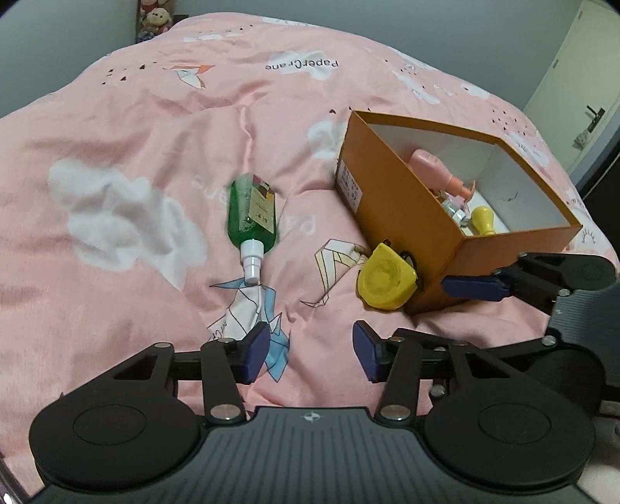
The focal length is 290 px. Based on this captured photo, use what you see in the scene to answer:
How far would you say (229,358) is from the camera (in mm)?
100

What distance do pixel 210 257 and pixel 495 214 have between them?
0.46 meters

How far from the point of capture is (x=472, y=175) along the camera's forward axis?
450 millimetres

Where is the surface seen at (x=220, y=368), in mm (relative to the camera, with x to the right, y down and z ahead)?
(-28, 34, 83)

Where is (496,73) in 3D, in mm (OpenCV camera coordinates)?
(1552, -1567, 1677)

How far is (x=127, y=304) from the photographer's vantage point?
5.99 inches

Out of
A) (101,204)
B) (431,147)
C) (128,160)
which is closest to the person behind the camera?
(101,204)

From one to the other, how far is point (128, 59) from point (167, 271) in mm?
566

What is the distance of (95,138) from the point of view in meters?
0.18

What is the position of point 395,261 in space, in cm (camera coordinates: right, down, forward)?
(7.1, 0.1, 24.2)

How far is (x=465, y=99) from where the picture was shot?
0.89 meters

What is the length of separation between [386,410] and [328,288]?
0.20 metres

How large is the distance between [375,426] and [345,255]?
8.85 inches

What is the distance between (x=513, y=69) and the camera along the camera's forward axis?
160.3 cm

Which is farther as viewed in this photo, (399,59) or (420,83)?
(399,59)

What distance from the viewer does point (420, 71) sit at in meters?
0.96

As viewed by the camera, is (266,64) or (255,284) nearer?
(255,284)

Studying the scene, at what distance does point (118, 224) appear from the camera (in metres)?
0.19

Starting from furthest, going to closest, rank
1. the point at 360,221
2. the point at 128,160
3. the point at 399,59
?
the point at 399,59
the point at 360,221
the point at 128,160

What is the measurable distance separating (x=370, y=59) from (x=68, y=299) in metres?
0.78

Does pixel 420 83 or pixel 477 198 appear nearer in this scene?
pixel 477 198

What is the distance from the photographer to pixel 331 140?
0.37m

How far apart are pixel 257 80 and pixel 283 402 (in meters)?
0.49
